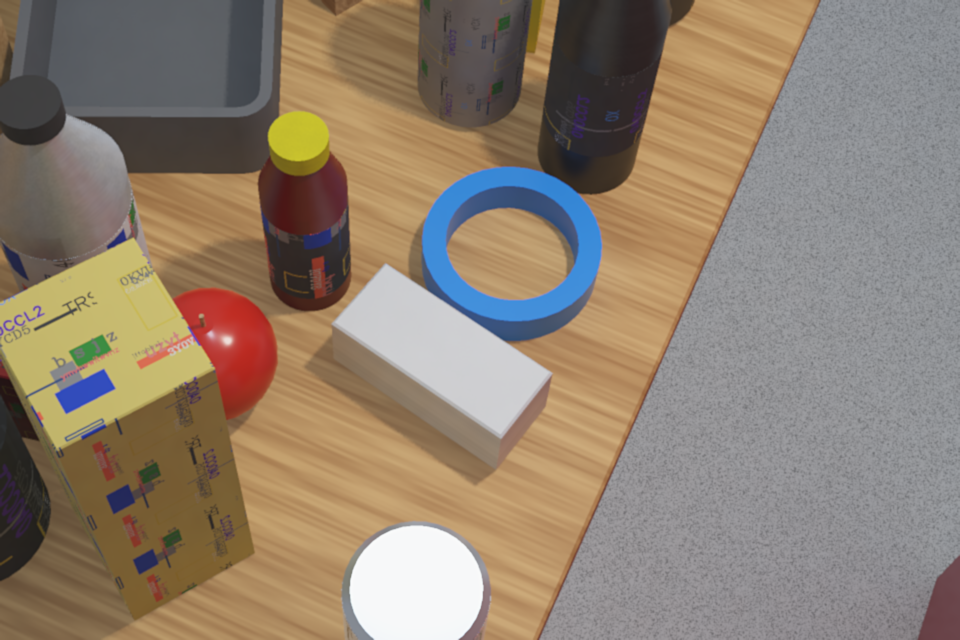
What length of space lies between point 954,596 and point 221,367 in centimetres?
101.7

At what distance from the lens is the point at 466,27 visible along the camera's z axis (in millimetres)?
863

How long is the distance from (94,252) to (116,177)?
40 mm

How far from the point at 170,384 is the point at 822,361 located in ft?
4.303

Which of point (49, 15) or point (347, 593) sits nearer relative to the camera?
point (347, 593)

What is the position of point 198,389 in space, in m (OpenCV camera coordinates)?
(-0.114, 0.028, 0.632)

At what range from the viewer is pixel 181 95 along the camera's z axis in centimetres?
94.9

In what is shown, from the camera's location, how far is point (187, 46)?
38.06 inches

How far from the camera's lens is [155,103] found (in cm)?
94.5

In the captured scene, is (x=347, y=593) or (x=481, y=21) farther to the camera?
(x=481, y=21)

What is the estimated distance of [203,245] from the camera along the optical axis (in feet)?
2.963

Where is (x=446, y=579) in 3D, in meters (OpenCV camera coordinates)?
(-0.015, 0.114, 0.688)

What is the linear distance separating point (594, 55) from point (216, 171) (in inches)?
9.68

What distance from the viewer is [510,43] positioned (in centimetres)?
88.5

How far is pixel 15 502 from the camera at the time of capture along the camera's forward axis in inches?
29.61

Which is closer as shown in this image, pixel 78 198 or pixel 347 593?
pixel 347 593

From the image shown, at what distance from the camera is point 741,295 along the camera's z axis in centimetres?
186.0
